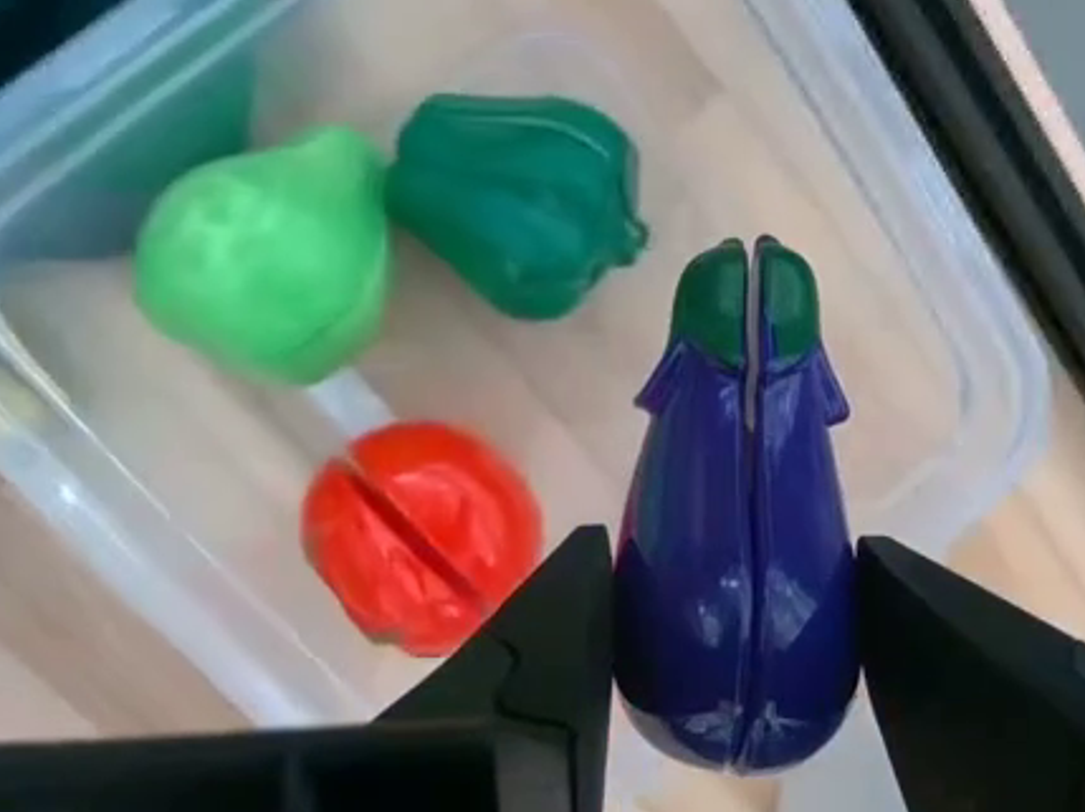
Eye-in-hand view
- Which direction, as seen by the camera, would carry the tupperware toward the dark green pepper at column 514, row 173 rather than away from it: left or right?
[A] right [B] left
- [A]
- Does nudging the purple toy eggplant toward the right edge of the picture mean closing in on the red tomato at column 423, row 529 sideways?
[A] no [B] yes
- [A]
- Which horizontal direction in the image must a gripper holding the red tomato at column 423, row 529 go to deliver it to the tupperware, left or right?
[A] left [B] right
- [A]
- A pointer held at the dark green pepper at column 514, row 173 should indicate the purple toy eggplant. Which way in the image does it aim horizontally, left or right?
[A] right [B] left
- [A]
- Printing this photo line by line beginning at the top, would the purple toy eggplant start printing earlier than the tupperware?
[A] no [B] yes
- [A]
